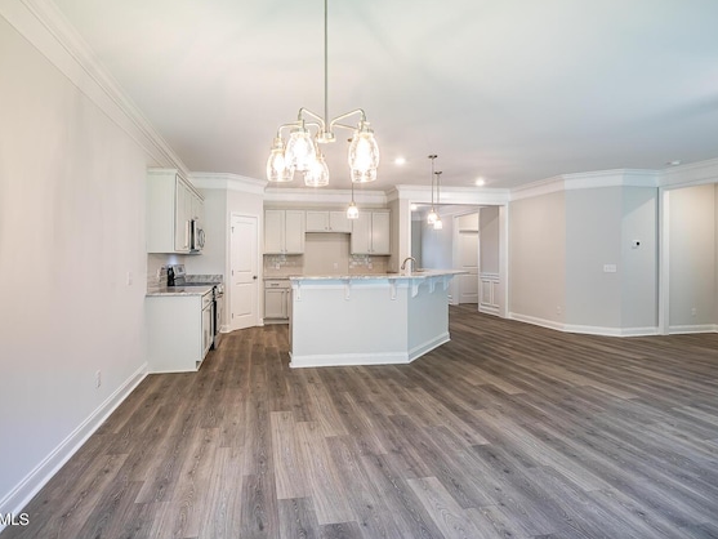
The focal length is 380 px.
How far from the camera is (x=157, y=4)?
2059mm

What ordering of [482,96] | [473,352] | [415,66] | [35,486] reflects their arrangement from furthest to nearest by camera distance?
[473,352] > [482,96] > [415,66] > [35,486]

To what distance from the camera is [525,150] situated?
16.8ft

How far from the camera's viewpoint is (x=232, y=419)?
296 centimetres

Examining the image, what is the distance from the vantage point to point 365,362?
15.0 feet

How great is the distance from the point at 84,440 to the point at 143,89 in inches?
108

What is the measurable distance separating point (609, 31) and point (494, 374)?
3215mm

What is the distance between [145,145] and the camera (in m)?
3.97

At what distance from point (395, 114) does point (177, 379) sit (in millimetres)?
3527

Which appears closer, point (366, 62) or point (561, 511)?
point (561, 511)

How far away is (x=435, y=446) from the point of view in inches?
103

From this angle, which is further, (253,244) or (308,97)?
(253,244)

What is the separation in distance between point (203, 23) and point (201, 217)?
13.7 ft

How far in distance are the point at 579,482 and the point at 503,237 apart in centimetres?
638

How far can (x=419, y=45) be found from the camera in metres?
2.56

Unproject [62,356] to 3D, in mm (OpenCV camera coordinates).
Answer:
(-1873, 549, 2289)

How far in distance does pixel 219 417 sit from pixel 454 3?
3.28m

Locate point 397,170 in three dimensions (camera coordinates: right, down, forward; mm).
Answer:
(604, -1575, 6074)

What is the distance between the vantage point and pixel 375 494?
2073mm

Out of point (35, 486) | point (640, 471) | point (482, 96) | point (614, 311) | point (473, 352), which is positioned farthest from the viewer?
point (614, 311)

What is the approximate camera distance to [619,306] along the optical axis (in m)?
6.38

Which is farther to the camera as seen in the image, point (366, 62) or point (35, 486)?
point (366, 62)

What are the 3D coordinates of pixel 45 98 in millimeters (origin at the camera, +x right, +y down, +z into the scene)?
(-1854, -1010, 2136)
